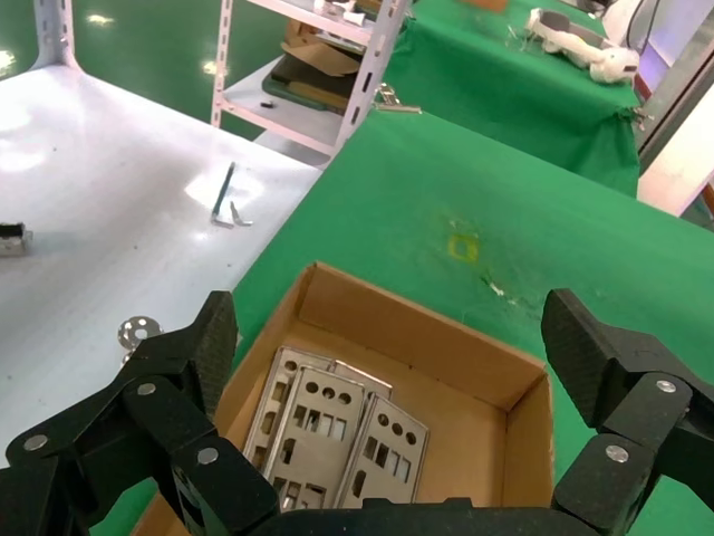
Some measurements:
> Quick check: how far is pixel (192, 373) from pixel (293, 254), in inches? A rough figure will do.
approximately 12 in
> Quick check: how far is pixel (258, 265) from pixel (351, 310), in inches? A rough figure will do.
approximately 4 in
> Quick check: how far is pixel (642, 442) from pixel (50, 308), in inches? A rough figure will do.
approximately 19 in
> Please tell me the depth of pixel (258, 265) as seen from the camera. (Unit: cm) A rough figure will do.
approximately 39 cm
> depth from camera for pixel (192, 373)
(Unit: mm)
approximately 117 mm
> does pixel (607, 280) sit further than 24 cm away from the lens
yes
